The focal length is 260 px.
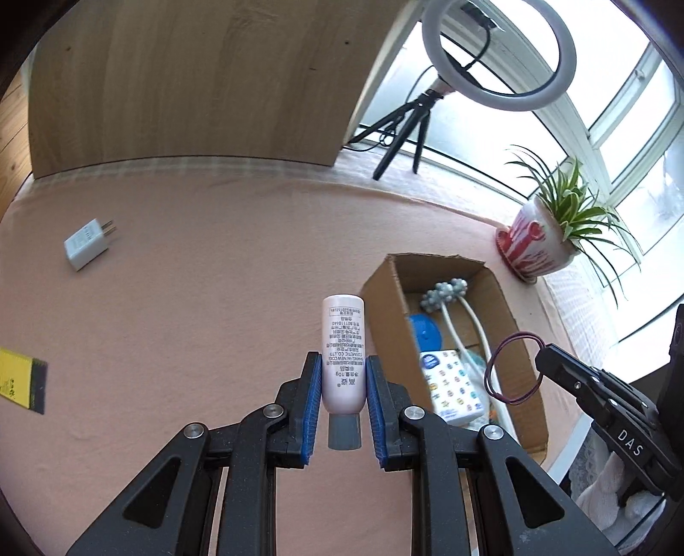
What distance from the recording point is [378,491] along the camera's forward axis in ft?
0.59

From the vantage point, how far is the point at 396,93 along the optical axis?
43.2cm

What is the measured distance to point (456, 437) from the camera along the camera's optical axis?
0.207 feet

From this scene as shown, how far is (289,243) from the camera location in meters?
0.29

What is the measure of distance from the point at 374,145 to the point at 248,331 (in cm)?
47.3

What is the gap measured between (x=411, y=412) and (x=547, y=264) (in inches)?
20.20

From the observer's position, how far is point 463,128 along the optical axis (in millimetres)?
536

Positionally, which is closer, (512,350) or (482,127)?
(512,350)

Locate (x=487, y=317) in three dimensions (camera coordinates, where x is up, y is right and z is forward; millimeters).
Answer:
(-38, 183, 287)

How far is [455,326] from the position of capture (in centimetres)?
30.2

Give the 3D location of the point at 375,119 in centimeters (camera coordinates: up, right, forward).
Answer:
(35.3, 7.5, 47.4)

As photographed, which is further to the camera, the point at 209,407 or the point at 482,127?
the point at 482,127

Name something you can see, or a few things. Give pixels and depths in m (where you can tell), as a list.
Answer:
- cardboard box (380, 295): 0.251 m
- yellow notebook (19, 378)
- small pale pink tube (343, 355): 0.106 m
- white charger plug (87, 243)

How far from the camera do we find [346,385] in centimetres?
10.1

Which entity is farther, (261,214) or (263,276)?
(261,214)

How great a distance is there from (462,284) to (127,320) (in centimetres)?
34.7

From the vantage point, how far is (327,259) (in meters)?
0.29

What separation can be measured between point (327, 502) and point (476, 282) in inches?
11.75
